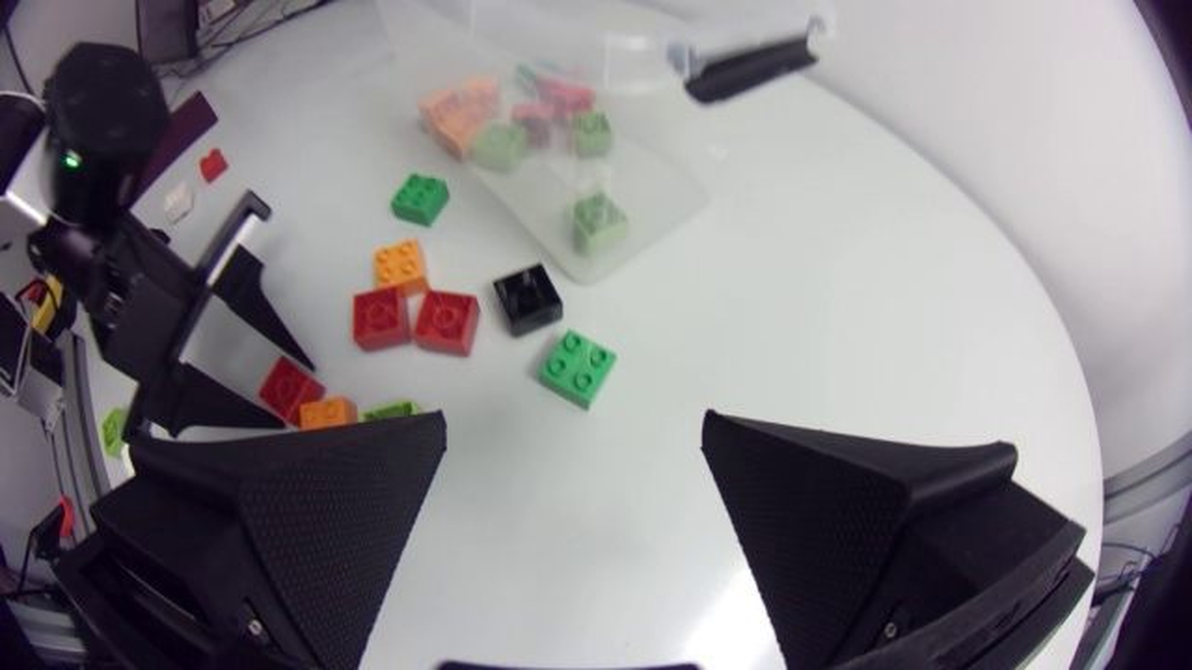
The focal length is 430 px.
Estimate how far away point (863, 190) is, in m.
0.338
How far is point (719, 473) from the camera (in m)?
0.095
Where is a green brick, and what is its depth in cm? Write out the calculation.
Location: (580, 365)
Opposite edges: (548, 351), (603, 383)
Span in the image = sqrt((603 - 548)**2 + (383 - 351)**2) = 64 px
Physical span ~ 3.4 cm
Depth = focal length * physical span / span in the image = 430 * 3.4 / 64 = 22.8 cm
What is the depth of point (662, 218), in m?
0.301
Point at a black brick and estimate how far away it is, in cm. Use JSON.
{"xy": [528, 294], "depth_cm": 24.8}
